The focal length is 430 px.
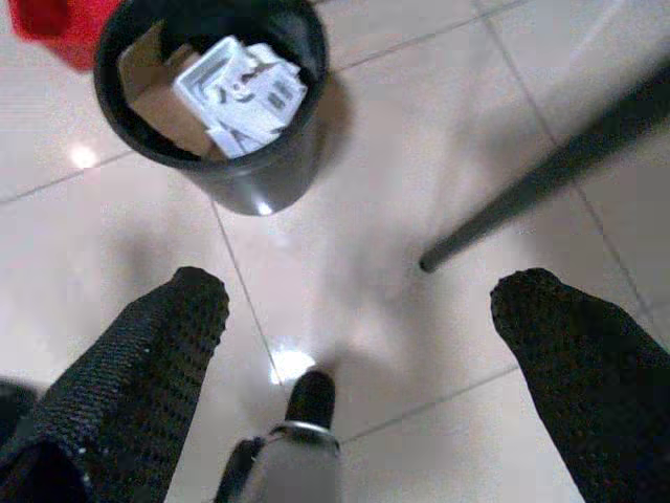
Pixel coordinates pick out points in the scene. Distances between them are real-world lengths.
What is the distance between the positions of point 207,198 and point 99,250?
18.5 cm

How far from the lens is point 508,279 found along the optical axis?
10.1 centimetres

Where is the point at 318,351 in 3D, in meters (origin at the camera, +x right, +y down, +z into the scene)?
(-0.025, 0.157, 0.635)

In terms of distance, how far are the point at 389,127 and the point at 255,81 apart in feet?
0.812

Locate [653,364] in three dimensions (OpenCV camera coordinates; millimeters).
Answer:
(47, 17, 62)

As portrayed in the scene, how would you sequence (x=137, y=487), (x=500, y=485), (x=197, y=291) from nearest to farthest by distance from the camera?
(x=137, y=487), (x=197, y=291), (x=500, y=485)

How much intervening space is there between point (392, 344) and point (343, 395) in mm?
103

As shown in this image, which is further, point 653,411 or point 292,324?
point 292,324

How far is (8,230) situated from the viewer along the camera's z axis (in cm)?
66.3

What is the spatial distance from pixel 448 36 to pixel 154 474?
787 mm

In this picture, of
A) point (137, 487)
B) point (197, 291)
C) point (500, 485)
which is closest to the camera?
point (137, 487)

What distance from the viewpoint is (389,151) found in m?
0.680

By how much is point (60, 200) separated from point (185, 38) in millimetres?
333

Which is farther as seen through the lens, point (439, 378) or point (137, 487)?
point (439, 378)

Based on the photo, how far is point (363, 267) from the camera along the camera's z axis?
650mm

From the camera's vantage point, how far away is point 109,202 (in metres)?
0.667

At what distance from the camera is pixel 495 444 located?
607 millimetres

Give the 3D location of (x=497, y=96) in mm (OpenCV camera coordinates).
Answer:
(268, -247, 700)

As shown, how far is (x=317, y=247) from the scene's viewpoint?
657mm

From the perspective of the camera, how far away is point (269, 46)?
550mm

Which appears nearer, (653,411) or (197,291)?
(653,411)

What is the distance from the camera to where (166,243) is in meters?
0.659

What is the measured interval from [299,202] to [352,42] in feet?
0.955
